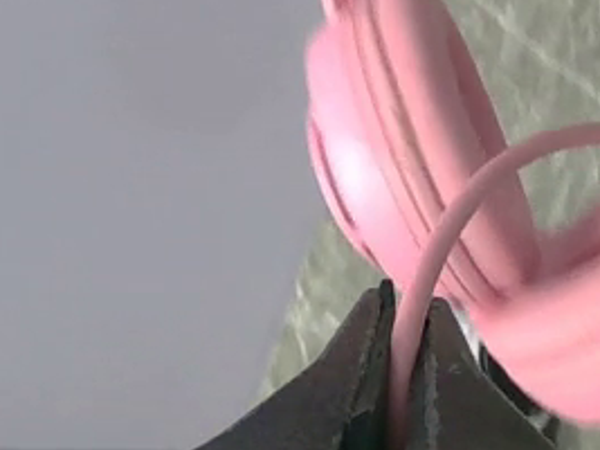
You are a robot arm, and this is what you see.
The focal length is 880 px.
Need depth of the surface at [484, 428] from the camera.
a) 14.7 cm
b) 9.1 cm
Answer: b) 9.1 cm
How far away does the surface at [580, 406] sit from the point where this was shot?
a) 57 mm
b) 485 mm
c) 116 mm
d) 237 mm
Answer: d) 237 mm
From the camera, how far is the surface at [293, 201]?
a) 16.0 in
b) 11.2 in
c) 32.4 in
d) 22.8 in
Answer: c) 32.4 in
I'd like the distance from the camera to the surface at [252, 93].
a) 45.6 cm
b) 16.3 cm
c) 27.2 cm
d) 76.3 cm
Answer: d) 76.3 cm
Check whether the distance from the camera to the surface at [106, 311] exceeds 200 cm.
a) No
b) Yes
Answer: a) No
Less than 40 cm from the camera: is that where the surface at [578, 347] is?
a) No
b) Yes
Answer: b) Yes
